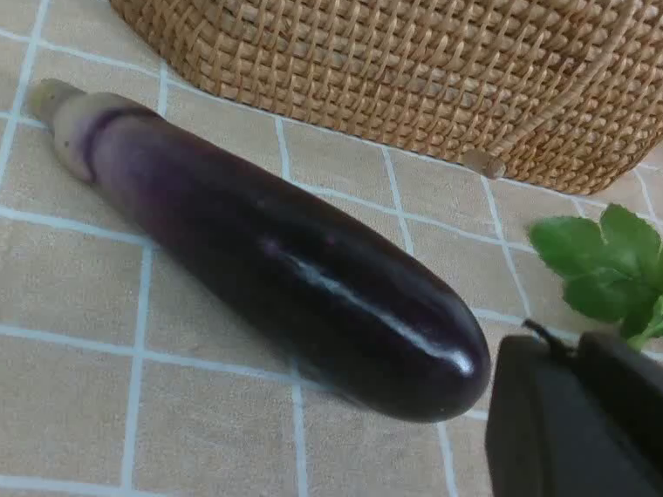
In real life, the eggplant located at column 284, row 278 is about 0.171m long.
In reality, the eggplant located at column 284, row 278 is 0.038m wide.
